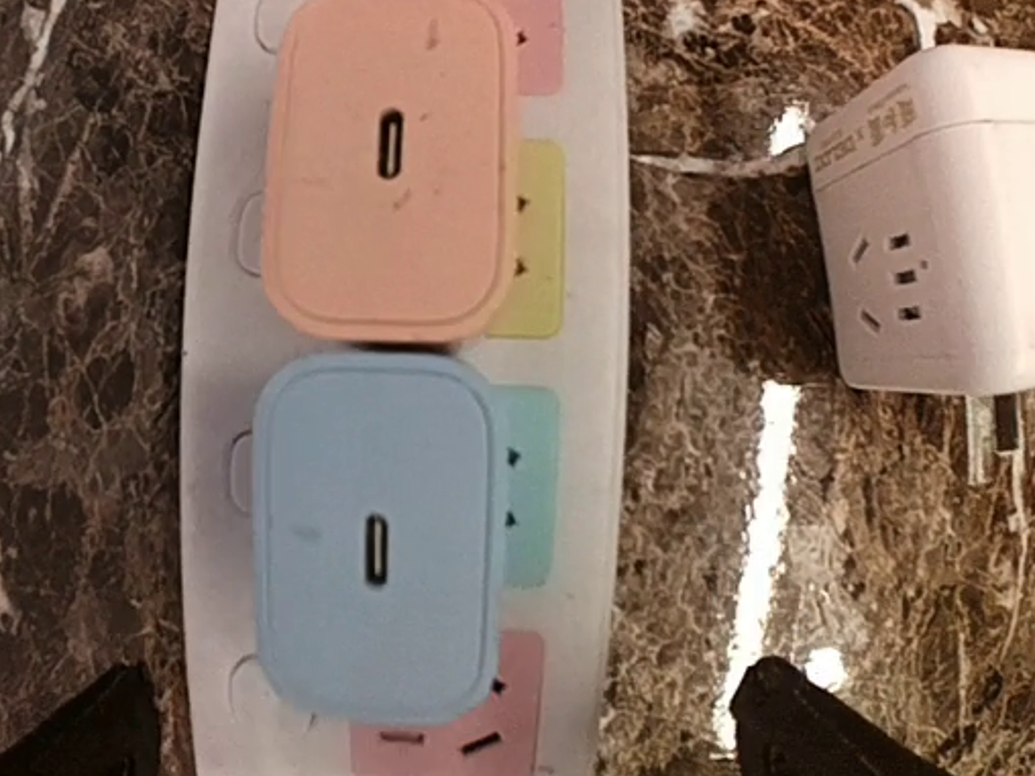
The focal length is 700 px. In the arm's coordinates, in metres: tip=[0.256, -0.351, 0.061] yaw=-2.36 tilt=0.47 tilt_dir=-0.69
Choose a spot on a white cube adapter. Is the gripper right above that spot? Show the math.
White cube adapter: pixel (976, 218)
Spot straight below the gripper: (466, 606)
Offset right in the picture: about 0.082 m
Offset up in the picture: about 0.071 m
Picture right, in the arm's axes = (cos(yaw), sin(yaw)) = (cos(-2.36), sin(-2.36)) = (-0.710, -0.704)
Picture up, in the arm's axes = (-sin(yaw), cos(yaw)) = (0.704, -0.710)
Move = offset right * picture right + offset up * picture up = 0.082 * (-0.710, -0.704) + 0.071 * (0.704, -0.710) = (-0.008, -0.108) m
Target = tip + move = (0.256, -0.351) + (-0.008, -0.108) = (0.248, -0.459) m
Distance to move = sqrt((-0.008)^2 + (-0.108)^2) = 0.108 m
Lined up (within 0.02 m)? 0.108 >= 0.02, so no
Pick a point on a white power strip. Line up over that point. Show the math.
White power strip: pixel (216, 343)
Spot straight below the gripper: (466, 606)
Offset right in the picture: about -0.042 m
Offset up in the picture: about 0.056 m
Picture right, in the arm's axes = (cos(yaw), sin(yaw)) = (cos(-2.36), sin(-2.36)) = (-0.710, -0.704)
Picture up, in the arm's axes = (-sin(yaw), cos(yaw)) = (0.704, -0.710)
Move = offset right * picture right + offset up * picture up = -0.042 * (-0.710, -0.704) + 0.056 * (0.704, -0.710) = (0.069, -0.010) m
Target = tip + move = (0.256, -0.351) + (0.069, -0.010) = (0.325, -0.361) m
Distance to move = sqrt(0.069^2 + (-0.010)^2) = 0.070 m
Lined up to begin with (within 0.02 m)? 0.070 >= 0.02, so no
